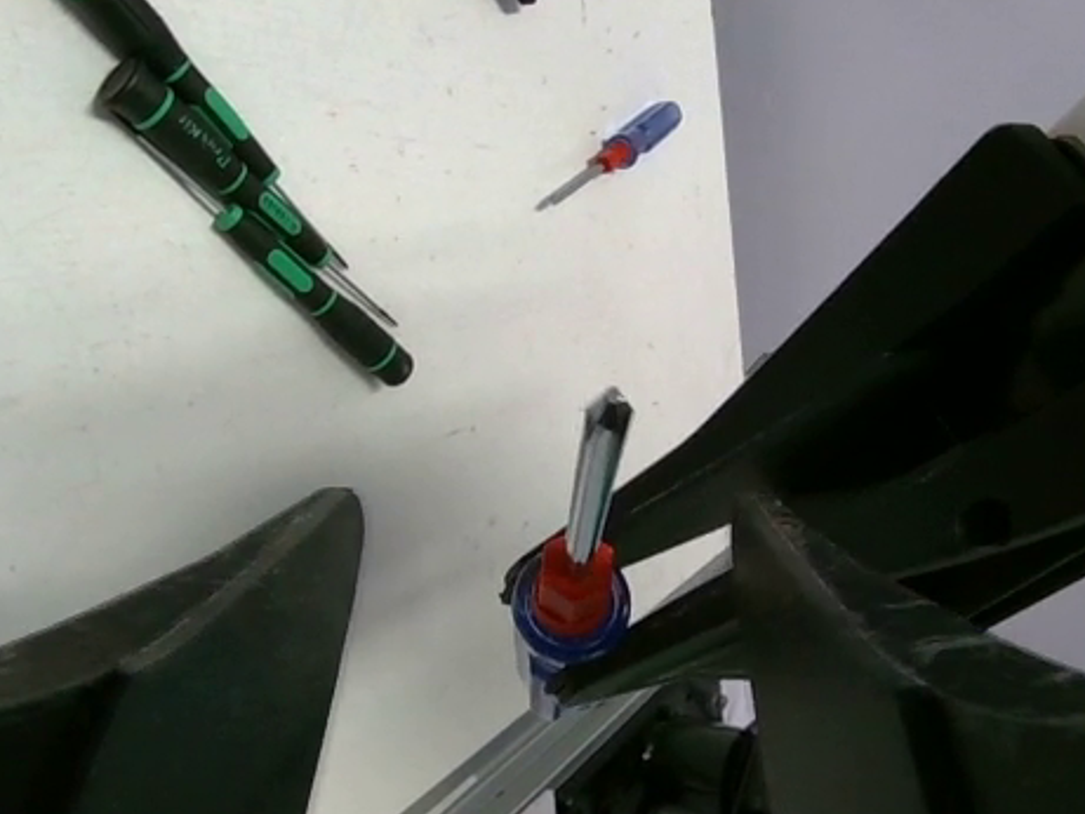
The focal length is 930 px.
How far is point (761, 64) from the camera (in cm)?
73.9
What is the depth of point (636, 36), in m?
0.58
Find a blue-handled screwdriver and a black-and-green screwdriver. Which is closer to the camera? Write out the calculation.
Blue-handled screwdriver: at (657, 121), depth ≈ 57.5 cm
Black-and-green screwdriver: at (135, 95), depth ≈ 28.3 cm
Compare the depths: 28.3 < 57.5
Closer: black-and-green screwdriver
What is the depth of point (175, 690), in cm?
8.4
